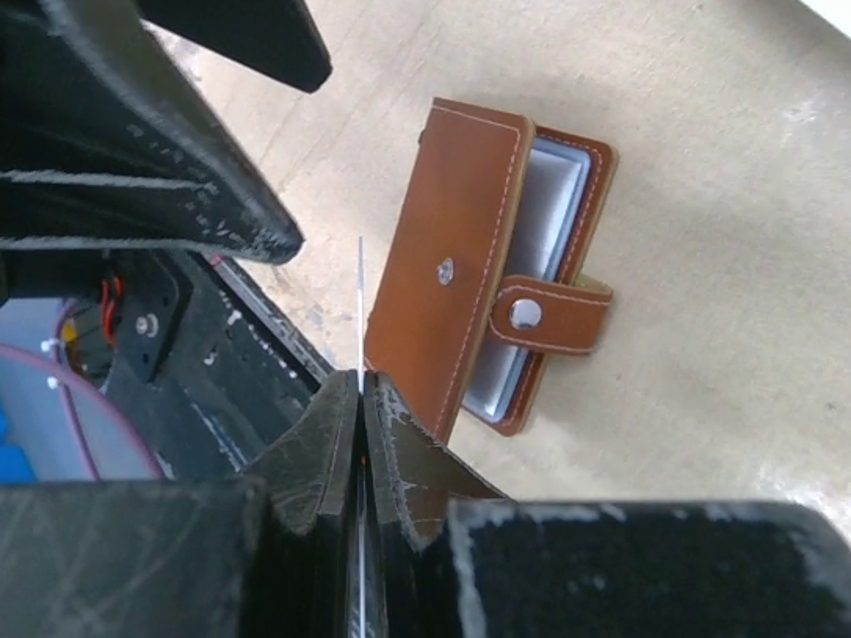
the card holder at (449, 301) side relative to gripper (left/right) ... Right
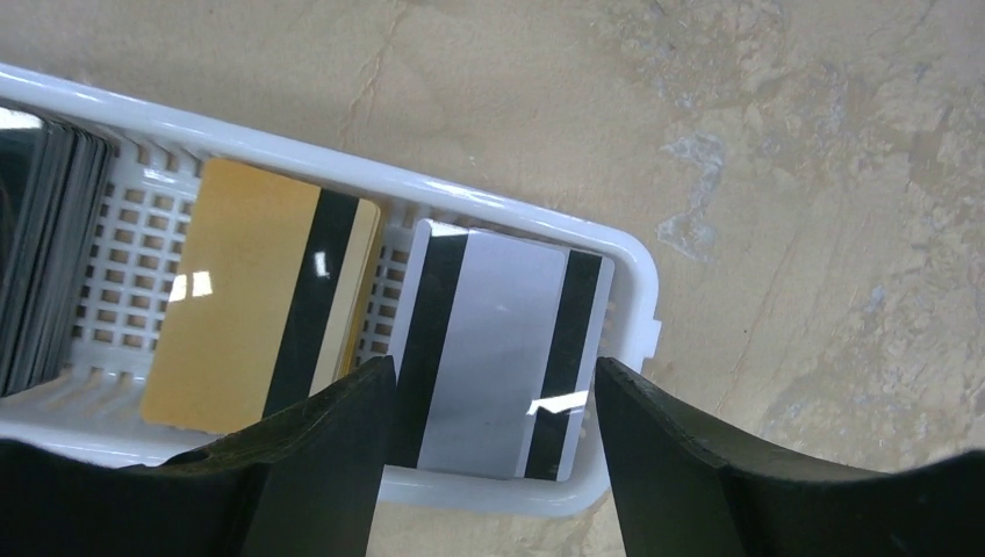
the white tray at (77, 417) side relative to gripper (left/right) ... Left
